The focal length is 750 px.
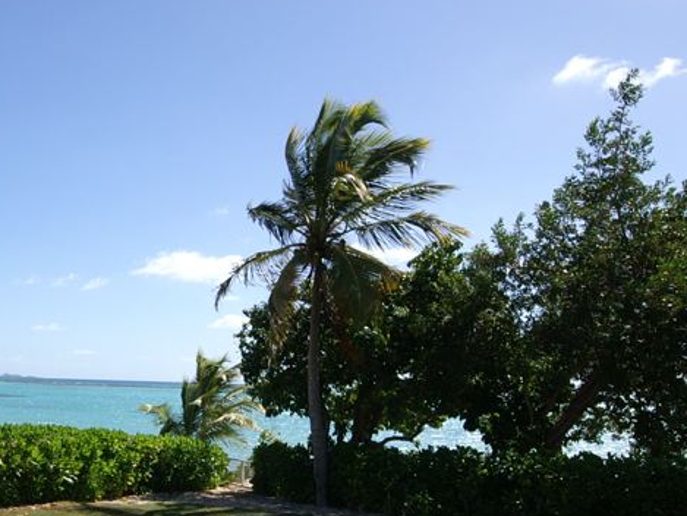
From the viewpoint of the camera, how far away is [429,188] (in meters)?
15.2

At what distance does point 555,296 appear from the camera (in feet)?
48.5

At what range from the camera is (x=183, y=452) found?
16.8 metres

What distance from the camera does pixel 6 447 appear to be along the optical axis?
38.1 ft

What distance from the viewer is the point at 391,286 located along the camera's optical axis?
14.8m

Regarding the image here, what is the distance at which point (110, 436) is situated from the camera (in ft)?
49.9

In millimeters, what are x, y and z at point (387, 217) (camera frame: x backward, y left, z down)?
(-15117, -597, -687)

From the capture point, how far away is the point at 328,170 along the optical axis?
14975 mm

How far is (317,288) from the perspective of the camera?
15.2 metres

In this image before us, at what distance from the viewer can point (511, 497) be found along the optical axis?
13185mm
